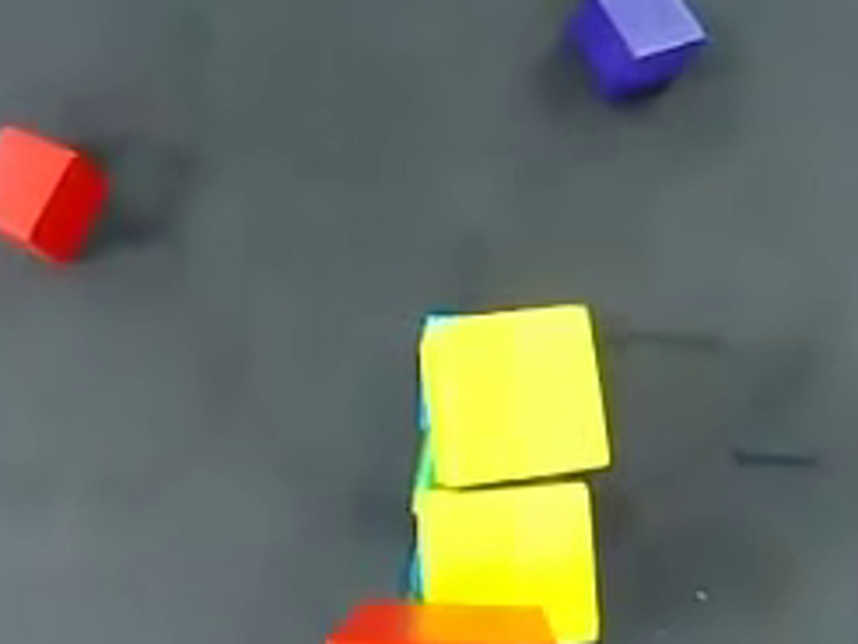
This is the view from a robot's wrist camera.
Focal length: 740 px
| the yellow cube at [509, 383] - width | 1.2 in |
| depth at the purple cube at [635, 33] | 8.1 in |
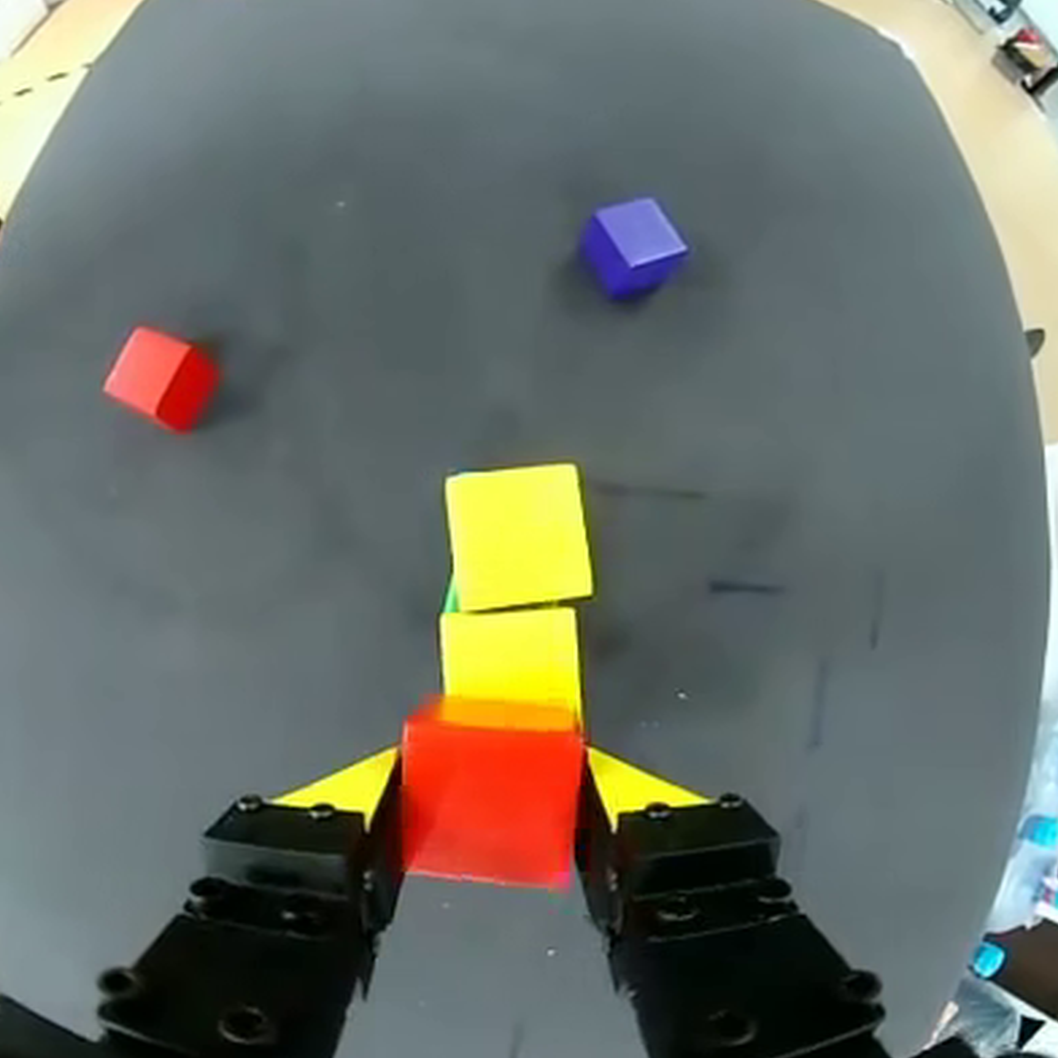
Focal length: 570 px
| depth at the small red cube at [160, 373] | 6.9 in |
